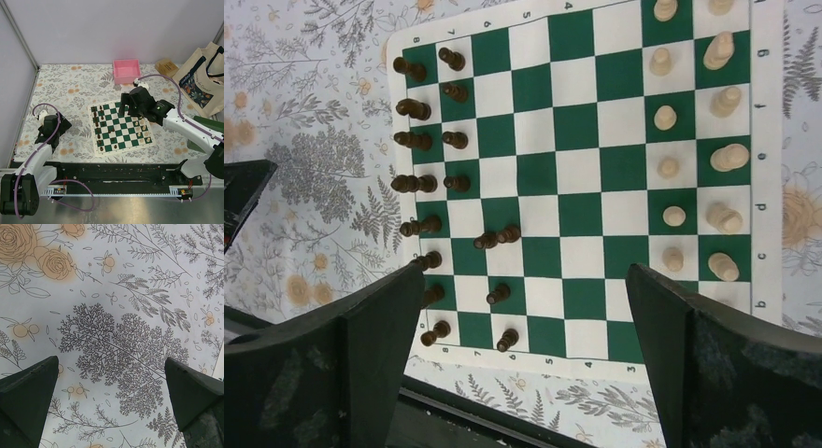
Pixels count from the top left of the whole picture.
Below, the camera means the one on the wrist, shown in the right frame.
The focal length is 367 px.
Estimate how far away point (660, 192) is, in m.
0.293
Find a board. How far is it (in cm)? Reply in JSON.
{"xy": [579, 201], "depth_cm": 31.4}
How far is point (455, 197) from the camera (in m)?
0.353
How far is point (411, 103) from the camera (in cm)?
32.4
